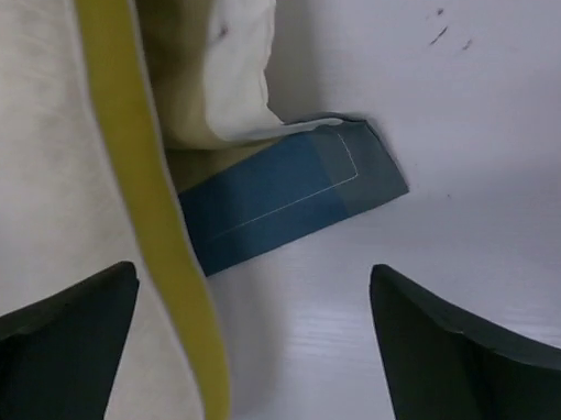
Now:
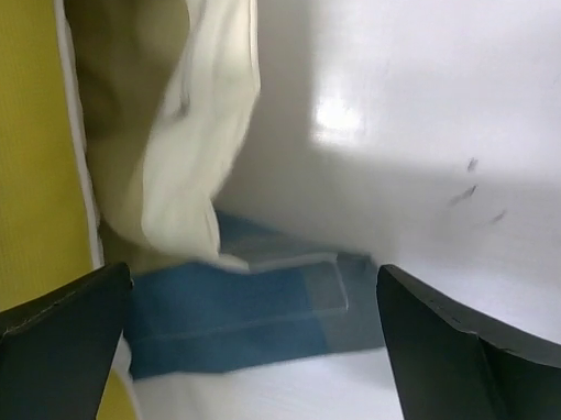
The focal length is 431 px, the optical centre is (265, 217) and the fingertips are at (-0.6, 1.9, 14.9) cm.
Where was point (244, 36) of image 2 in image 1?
out of view
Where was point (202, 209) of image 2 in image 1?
[258, 83]
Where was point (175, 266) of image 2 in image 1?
[226, 169]
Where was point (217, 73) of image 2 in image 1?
[243, 0]
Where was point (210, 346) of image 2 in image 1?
[258, 232]
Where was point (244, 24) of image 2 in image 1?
out of view
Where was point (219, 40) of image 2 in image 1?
out of view
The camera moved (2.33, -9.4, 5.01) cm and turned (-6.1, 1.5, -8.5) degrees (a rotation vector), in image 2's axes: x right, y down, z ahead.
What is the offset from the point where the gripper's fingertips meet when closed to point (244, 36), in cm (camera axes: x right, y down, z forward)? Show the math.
In image 1: out of view, so can't triangulate
Depth by eye ≈ 15.3 cm
Right of the camera = (x - centre x) × depth / focal length = (244 - 265) × 15.3 / 431 = -0.7 cm
Down from the camera = (y - centre y) × depth / focal length = (36 - 217) × 15.3 / 431 = -6.4 cm
From the fingertips = (right, down, depth) - fingertips = (-0.7, -6.4, 15.3) - (-0.6, 1.9, 14.9) = (-0.1, -8.3, 0.4) cm
Between the fingers? no
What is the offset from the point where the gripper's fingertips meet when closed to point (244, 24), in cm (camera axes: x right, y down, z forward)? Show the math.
In image 1: out of view, so can't triangulate
Depth by eye ≈ 15.2 cm
Right of the camera = (x - centre x) × depth / focal length = (244 - 265) × 15.2 / 431 = -0.7 cm
Down from the camera = (y - centre y) × depth / focal length = (24 - 217) × 15.2 / 431 = -6.8 cm
From the fingertips = (right, down, depth) - fingertips = (-0.7, -6.8, 15.2) - (-0.6, 1.9, 14.9) = (-0.1, -8.7, 0.3) cm
Between the fingers? no
